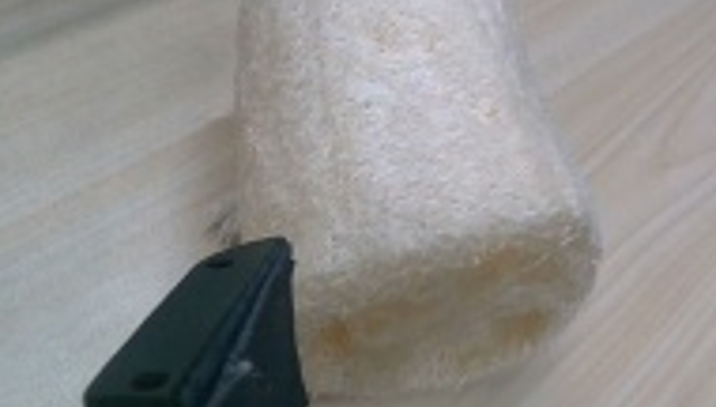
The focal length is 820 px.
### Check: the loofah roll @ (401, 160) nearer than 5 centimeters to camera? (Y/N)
N.

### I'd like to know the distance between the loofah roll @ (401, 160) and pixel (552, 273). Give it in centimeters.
The distance is about 3.2 centimeters.

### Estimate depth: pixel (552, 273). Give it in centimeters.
Estimated at 13.4 centimeters.

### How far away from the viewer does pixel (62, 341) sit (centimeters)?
Pixel (62, 341) sits about 15.8 centimeters away.

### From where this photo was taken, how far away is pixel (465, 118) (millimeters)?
Pixel (465, 118) sits about 133 millimeters away.

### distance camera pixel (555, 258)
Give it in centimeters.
13.0 centimeters, roughly.

